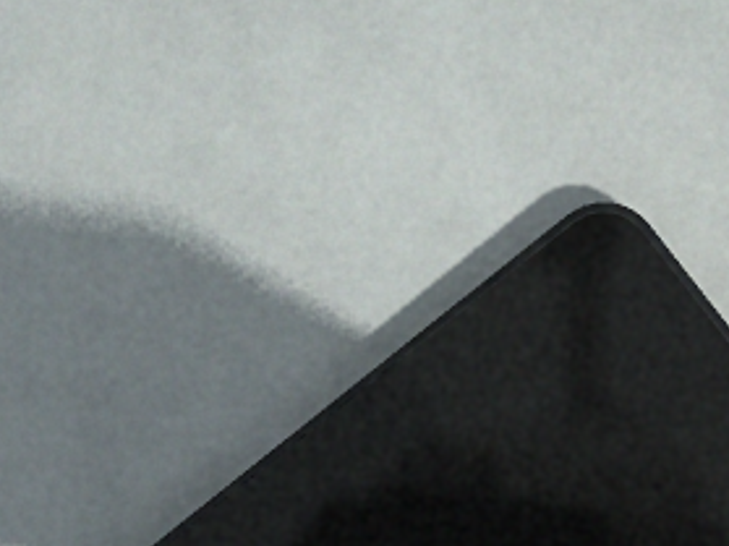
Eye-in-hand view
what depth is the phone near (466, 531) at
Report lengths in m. Around 0.17 m
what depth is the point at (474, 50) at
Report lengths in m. Around 0.17 m
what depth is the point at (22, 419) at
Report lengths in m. Around 0.20 m
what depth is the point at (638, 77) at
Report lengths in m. Around 0.16 m
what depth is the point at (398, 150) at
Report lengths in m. Around 0.18 m
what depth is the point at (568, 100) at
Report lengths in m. Around 0.17 m
